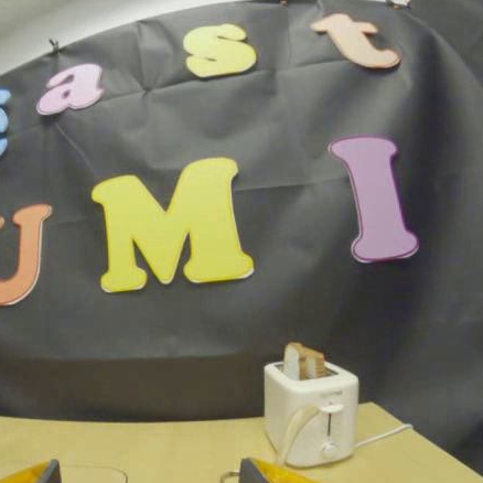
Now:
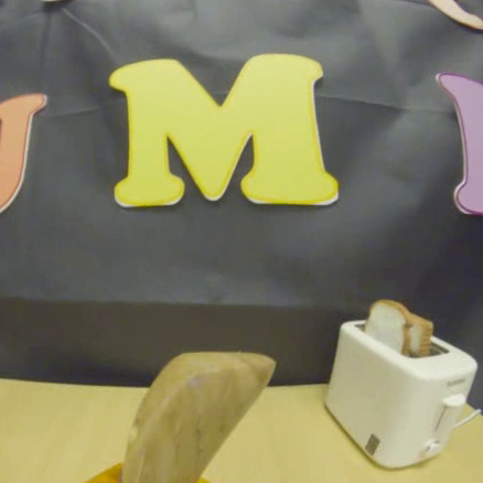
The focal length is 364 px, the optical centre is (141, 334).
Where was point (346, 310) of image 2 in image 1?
[271, 354]
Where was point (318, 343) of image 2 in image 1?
[254, 382]
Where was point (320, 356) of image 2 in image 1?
[257, 392]
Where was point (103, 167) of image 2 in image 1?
[91, 262]
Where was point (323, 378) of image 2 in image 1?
[261, 409]
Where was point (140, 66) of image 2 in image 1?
[111, 182]
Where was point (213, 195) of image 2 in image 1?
[166, 280]
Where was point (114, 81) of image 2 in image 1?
[94, 195]
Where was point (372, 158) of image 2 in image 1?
[279, 233]
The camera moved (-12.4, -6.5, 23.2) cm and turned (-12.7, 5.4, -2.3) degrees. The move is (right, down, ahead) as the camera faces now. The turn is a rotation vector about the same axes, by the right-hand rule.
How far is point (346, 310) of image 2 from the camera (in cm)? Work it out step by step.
In image 1: (271, 354)
Lens distortion: too large to triangulate
Depth ~ 52.9 cm
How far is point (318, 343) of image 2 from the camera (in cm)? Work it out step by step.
In image 1: (254, 382)
Lens distortion: too large to triangulate
Depth ~ 56.9 cm
